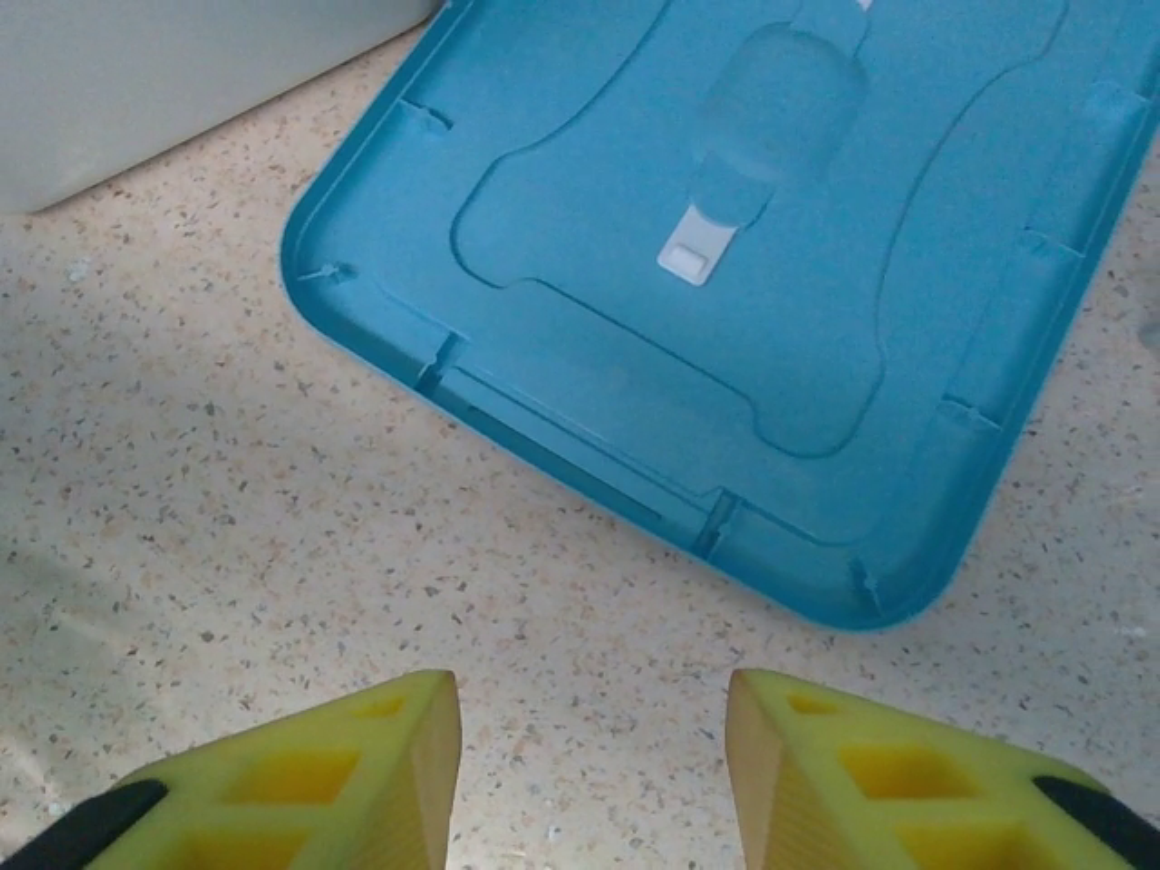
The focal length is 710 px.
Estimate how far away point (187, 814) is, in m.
0.058
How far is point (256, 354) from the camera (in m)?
0.242
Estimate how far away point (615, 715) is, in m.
0.220
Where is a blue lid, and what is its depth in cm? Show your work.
Position in the image: (762, 272)
Opposite edges: (421, 42), (1059, 345)
Span in the image = √((1059 − 421)² + (345 − 42)²) = 706 px
Actual span ≈ 24.9 cm
Distance = focal length × actual span / span in the image = 710 × 24.9 / 706 = 25.0 cm
